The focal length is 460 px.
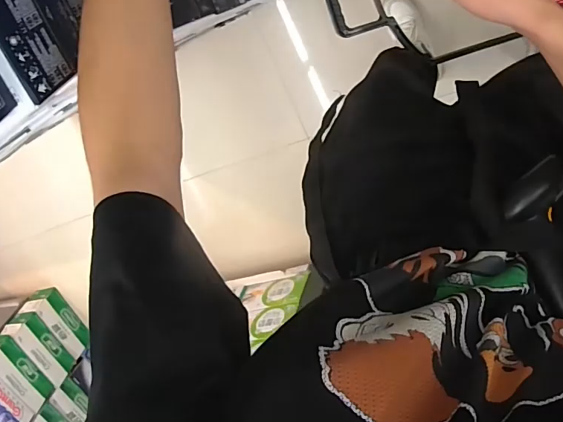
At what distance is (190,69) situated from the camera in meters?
1.513

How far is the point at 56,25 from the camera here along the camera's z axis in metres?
0.354

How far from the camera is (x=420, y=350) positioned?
9.60 inches

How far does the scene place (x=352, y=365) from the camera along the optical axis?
0.226 m

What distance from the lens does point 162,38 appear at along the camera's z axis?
308mm

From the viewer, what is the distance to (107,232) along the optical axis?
0.275 meters

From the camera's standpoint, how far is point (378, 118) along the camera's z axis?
57.7cm

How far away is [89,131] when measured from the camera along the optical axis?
29.9 centimetres
